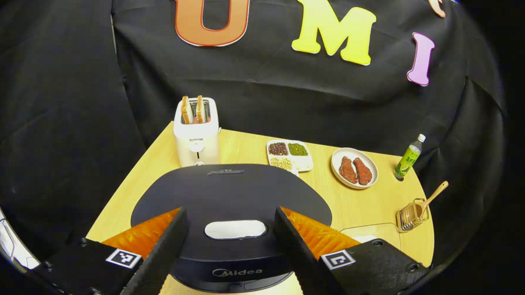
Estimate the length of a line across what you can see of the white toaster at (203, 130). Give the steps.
True size ≈ 10.7 cm
Edge pixels: (174, 133), (219, 129)
Apparent size = √((219 - 174)² + (133 - 129)²) = 45 px
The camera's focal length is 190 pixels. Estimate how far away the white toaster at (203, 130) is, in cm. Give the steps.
Distance from the camera = focal length × true size / apparent size = 190 × 10.7 / 45 = 45.2 cm
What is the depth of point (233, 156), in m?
0.56
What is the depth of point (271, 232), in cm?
13.4
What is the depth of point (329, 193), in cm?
45.5
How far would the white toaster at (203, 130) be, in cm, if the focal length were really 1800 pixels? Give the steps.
Distance from the camera = focal length × true size / apparent size = 1800 × 10.7 / 45 = 428.0 cm
